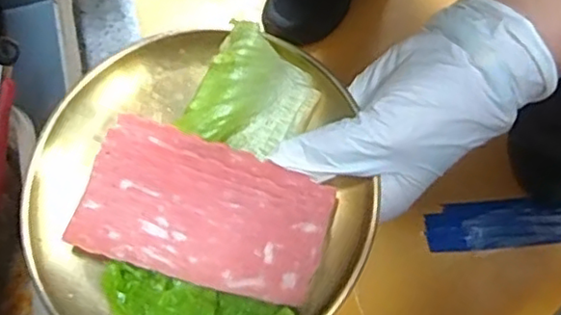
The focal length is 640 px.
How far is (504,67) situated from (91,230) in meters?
0.201

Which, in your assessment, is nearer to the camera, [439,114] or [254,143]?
[439,114]

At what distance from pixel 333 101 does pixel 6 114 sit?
0.905ft

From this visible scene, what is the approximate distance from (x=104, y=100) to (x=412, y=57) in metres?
0.155

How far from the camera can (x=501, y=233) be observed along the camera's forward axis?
0.704m

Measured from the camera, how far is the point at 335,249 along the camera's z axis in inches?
11.59

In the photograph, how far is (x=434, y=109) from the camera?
280 mm

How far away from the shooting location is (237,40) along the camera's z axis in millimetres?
304

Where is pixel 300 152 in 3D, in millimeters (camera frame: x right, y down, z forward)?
(9, -2, 292)

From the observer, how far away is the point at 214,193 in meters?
0.295

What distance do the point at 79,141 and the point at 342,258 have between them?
142 millimetres

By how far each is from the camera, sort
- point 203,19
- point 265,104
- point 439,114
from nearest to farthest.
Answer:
point 439,114
point 265,104
point 203,19

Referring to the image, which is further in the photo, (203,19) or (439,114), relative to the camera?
(203,19)

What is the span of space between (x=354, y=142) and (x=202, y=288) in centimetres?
9.3

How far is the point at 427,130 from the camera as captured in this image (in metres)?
0.281

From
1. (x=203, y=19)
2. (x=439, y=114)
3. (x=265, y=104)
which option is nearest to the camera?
(x=439, y=114)

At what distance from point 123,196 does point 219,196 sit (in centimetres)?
4.6

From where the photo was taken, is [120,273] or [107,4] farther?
[107,4]

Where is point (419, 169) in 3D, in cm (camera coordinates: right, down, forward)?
(6.4, 0.5, 29.3)

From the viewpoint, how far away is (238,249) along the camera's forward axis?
0.287 meters

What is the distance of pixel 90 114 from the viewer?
1.072ft

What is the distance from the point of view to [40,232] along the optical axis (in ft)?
1.024

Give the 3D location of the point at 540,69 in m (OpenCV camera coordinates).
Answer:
(0.118, -0.040, 0.285)
